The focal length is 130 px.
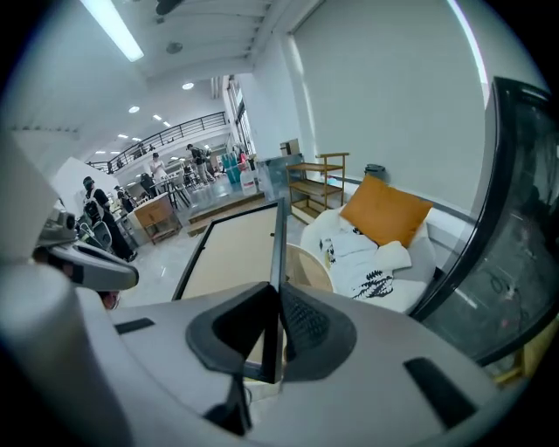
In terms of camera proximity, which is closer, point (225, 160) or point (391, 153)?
point (391, 153)

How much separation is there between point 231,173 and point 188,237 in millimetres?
2354

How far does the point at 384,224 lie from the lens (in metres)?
0.701

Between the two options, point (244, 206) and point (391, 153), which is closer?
point (391, 153)

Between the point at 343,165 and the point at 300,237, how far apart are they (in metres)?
0.838

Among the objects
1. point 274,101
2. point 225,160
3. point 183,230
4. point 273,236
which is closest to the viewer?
point 273,236

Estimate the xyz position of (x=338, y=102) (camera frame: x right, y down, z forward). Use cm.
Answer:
(61.4, -121.3, 102.0)

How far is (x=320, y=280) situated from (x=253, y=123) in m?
3.612

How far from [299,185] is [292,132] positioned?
83.8 cm

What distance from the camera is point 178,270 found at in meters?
1.272

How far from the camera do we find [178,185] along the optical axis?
91.90 inches

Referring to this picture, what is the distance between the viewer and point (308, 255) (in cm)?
57.4

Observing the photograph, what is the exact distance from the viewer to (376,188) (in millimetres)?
792

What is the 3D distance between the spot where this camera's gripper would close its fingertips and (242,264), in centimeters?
4.6

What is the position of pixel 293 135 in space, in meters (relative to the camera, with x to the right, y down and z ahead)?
(0.198, -1.188, 1.668)

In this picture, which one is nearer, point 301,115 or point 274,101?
point 301,115

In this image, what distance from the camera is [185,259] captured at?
1422 mm

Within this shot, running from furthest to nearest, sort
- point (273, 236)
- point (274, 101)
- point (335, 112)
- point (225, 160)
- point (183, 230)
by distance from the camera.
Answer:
point (225, 160) → point (183, 230) → point (274, 101) → point (335, 112) → point (273, 236)

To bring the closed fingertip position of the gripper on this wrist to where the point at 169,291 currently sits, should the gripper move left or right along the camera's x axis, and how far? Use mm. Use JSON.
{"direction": "left", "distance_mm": 1098}

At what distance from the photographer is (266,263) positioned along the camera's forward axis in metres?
0.130

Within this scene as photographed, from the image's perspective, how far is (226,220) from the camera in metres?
0.203

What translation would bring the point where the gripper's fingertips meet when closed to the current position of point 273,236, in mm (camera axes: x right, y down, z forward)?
(1, -34, 41)

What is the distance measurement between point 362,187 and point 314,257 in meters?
0.718

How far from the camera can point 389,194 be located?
0.714 metres

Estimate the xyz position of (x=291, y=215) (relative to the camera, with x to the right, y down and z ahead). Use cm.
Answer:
(17.4, -6.5, 185.3)

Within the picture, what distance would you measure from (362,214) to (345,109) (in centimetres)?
108.1

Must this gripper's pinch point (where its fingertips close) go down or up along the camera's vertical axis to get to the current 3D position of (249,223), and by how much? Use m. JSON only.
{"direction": "up", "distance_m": 0.049}
